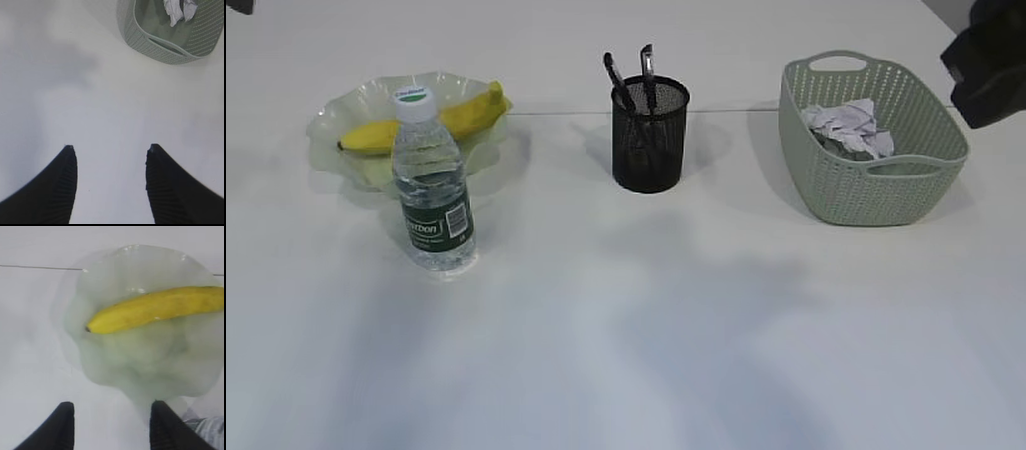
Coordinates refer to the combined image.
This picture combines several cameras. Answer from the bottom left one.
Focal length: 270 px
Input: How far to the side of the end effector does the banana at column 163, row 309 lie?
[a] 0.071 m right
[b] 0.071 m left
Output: [a]
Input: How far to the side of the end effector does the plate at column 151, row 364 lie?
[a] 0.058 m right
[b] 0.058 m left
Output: [a]
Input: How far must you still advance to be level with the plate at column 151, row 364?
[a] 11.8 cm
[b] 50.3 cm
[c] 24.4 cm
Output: [c]
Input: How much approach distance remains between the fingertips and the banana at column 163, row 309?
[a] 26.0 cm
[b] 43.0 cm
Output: [a]
